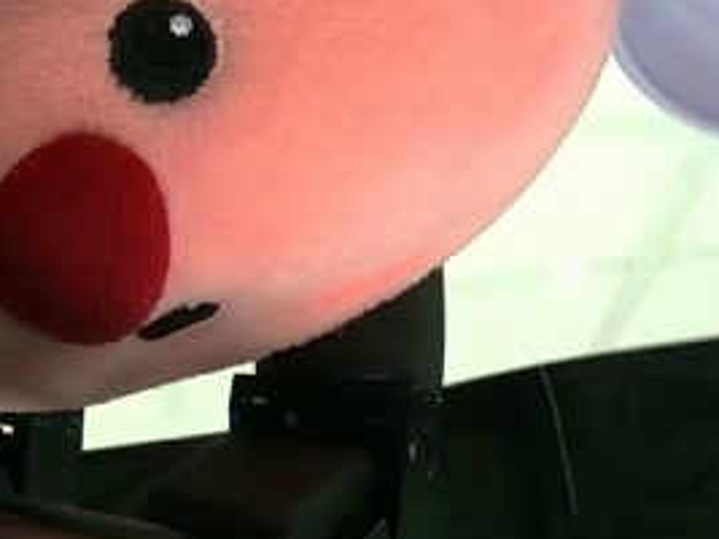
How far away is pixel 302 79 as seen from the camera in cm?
9.3

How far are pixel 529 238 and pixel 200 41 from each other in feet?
0.908

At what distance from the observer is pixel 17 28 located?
83 millimetres

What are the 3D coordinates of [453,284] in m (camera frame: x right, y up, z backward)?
(0.033, -0.005, -0.377)

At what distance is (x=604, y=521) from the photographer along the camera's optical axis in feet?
2.475

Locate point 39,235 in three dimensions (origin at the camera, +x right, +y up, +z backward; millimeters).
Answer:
(-26, 3, -85)

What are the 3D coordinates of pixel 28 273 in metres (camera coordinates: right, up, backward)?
(-0.028, 0.000, -0.087)

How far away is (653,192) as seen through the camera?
1.119 feet

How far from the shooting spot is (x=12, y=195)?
0.084 meters

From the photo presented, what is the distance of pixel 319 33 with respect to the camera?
93 mm

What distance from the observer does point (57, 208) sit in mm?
85

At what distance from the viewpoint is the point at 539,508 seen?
0.762 m

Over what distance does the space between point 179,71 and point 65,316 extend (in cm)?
2.3

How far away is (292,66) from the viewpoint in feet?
0.303
